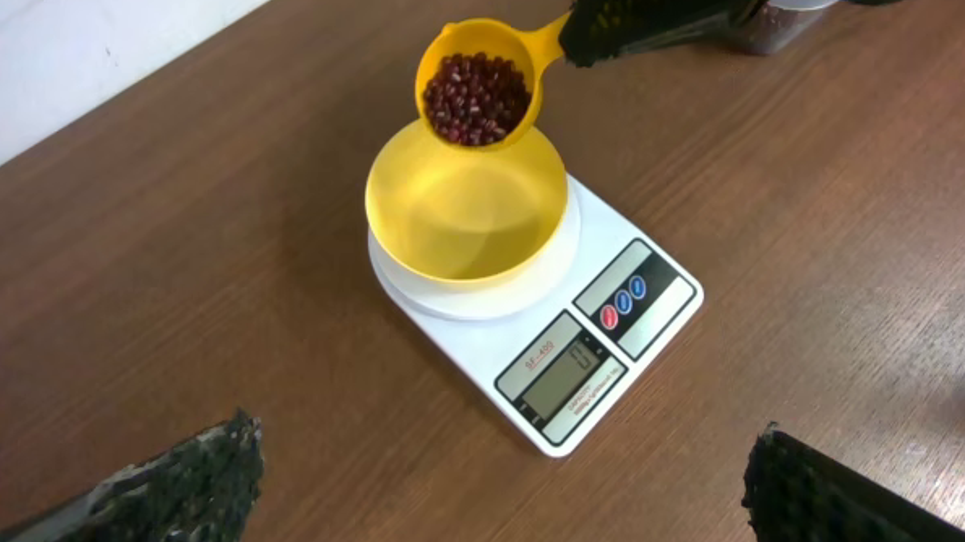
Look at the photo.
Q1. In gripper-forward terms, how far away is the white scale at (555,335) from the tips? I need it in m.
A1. The white scale at (555,335) is 0.214 m ahead.

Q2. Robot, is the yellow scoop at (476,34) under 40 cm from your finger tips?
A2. yep

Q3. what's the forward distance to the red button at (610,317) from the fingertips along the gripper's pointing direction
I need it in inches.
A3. About 8.8 in.

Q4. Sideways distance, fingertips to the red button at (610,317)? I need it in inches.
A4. Roughly 2.5 in right.

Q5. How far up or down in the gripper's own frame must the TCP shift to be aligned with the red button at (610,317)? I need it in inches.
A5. You'd move 4.2 in down.

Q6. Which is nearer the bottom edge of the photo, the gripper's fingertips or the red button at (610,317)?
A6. The gripper's fingertips are closer to the bottom edge than the red button at (610,317).

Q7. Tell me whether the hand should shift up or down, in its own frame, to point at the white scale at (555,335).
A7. You'd move down.

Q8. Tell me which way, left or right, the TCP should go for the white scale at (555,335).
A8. Right for the white scale at (555,335).

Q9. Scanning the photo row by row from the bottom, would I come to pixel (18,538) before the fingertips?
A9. Yep.

